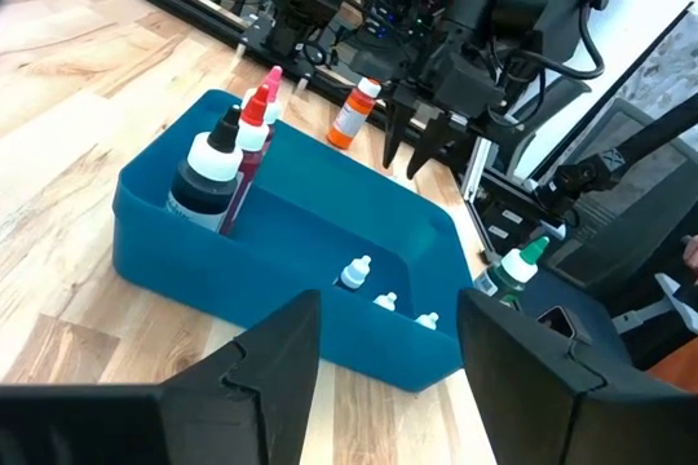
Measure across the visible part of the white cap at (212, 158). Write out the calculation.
Actual size ≈ 2.6 cm
Edges: (191, 148), (236, 170)
Size in pixels = √((236 − 191)² + (170 − 148)²) = 50 px
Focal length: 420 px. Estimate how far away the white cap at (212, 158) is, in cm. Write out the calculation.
Distance from the camera = focal length × actual size ÷ size in pixels = 420 × 2.6 ÷ 50 = 21.8 cm
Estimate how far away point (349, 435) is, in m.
0.26
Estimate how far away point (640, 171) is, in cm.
155.5
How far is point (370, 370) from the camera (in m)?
0.29
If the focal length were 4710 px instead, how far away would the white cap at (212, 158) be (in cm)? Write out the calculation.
Distance from the camera = focal length × actual size ÷ size in pixels = 4710 × 2.6 ÷ 50 = 244.9 cm
